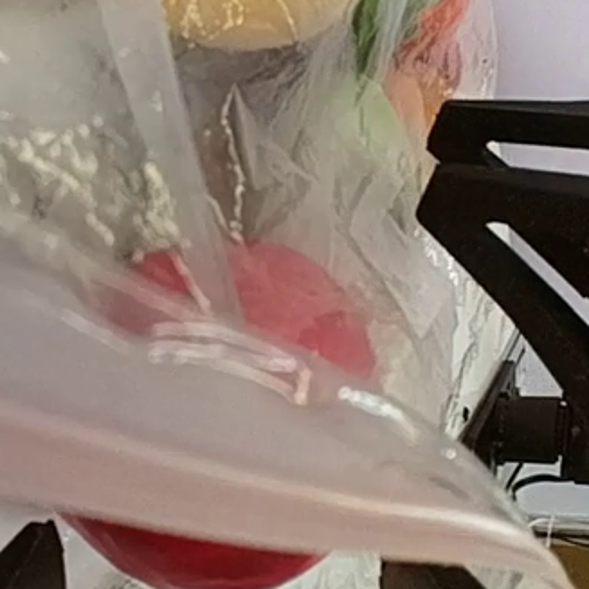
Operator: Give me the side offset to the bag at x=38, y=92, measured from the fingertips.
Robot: left 4 cm
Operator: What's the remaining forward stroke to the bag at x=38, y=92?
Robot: approximately 8 cm
